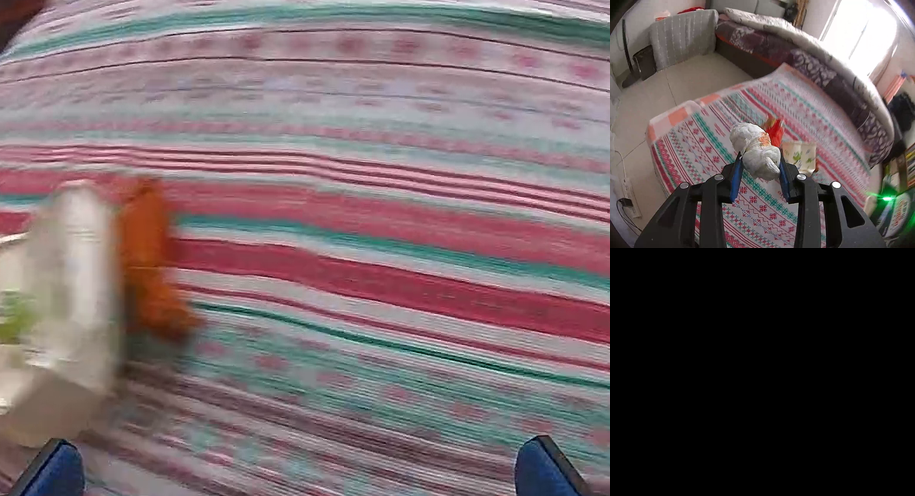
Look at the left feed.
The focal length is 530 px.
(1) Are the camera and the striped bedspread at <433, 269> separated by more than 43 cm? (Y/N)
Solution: N
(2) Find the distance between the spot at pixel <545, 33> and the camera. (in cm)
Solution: 22.8 cm.
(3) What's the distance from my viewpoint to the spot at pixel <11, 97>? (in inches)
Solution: That's 13.2 in.
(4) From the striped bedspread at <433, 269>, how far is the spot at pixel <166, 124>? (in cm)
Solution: My estimate is 15.8 cm.
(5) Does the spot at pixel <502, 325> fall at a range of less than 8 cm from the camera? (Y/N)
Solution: N
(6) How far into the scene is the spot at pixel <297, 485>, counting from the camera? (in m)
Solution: It's 0.153 m away.
